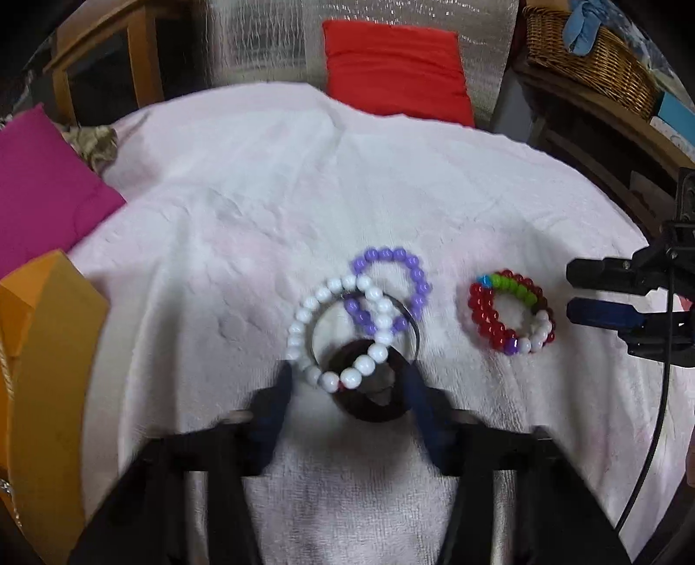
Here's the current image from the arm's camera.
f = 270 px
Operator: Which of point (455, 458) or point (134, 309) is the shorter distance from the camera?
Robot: Point (455, 458).
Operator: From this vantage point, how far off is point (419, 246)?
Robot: 18.3 cm.
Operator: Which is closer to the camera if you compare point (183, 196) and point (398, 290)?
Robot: Point (398, 290).
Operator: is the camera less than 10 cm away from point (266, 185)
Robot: No.
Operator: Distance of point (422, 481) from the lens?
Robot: 10.0 cm.
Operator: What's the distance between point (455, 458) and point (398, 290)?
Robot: 11.2 cm.
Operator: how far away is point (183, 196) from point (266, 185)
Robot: 9.0 cm.
